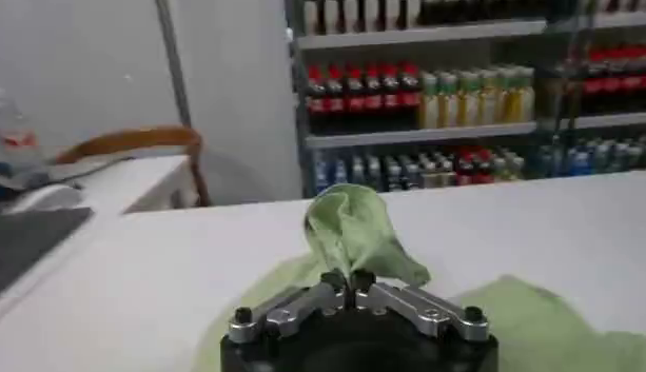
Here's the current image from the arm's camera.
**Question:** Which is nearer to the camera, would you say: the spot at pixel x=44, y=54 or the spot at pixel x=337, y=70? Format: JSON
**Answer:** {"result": "spot at pixel x=337, y=70"}

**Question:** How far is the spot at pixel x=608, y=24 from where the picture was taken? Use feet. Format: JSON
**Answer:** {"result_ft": 4.0}

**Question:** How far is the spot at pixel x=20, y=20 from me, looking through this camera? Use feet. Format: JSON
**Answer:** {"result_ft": 5.6}

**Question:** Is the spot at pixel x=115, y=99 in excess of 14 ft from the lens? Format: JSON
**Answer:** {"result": false}

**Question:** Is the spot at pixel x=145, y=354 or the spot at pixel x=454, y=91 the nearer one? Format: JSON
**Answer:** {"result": "spot at pixel x=145, y=354"}

